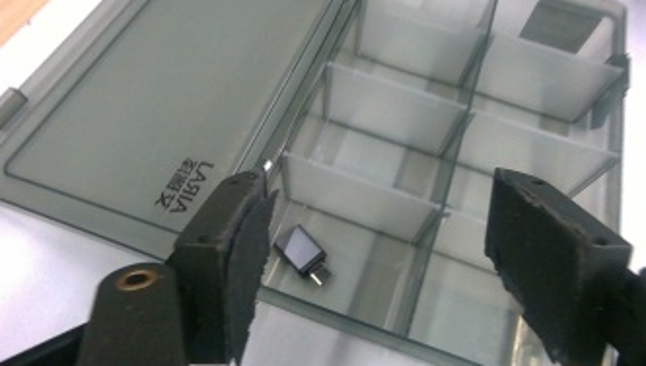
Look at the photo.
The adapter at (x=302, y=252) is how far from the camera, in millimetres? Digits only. 181
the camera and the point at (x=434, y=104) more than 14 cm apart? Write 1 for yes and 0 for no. 1
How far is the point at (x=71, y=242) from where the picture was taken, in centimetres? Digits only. 18.9
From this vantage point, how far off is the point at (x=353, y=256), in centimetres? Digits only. 18.7
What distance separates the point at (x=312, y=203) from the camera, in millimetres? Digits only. 192
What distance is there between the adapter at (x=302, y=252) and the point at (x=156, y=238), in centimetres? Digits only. 5.9
